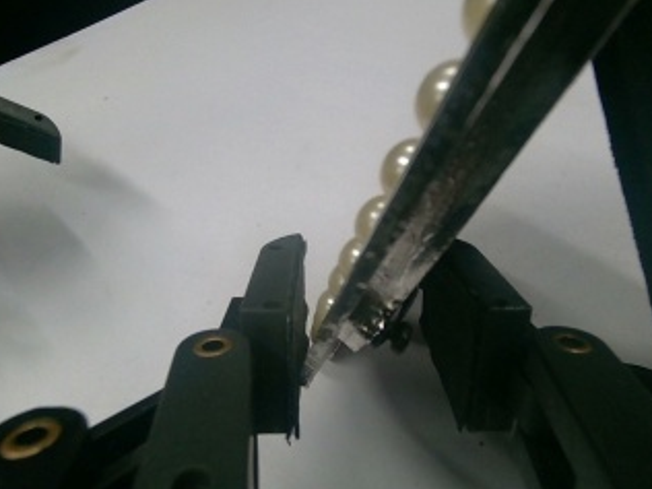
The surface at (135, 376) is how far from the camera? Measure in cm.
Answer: 16.3
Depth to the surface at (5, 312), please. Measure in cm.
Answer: 19.3
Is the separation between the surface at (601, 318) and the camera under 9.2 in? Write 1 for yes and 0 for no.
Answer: 1
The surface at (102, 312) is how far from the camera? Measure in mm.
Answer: 185
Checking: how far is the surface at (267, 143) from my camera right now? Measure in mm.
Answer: 247
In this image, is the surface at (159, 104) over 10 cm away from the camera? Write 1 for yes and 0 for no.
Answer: 1
